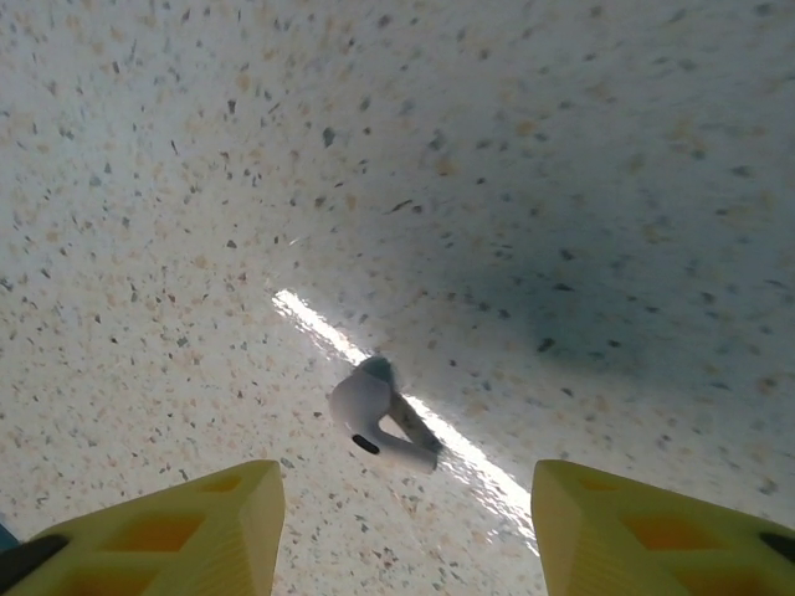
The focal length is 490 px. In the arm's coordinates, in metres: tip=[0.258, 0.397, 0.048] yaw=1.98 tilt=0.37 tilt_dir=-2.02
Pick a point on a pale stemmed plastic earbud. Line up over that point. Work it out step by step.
Pale stemmed plastic earbud: pixel (370, 414)
Where the gripper would land: (439, 412)
Offset right in the image ≈ -0.015 m
Offset up in the image ≈ 0.002 m
Image right, in the arm's axes = (cos(yaw), sin(yaw)) = (cos(1.98), sin(1.98)) = (-0.398, 0.917)
Image up, in the arm's axes = (-sin(yaw), cos(yaw)) = (-0.917, -0.398)
Move = offset right × image right + offset up × image up = -0.015 × (-0.398, 0.917) + 0.002 × (-0.917, -0.398) = (0.004, -0.015) m
Goal = tip + move = (0.258, 0.397) + (0.004, -0.015) = (0.262, 0.382) m
Length of the move = √(0.004² + (-0.015)²) = 0.016 m
Already lined up (within 0.02 m)? 0.016 < 0.02, so yes
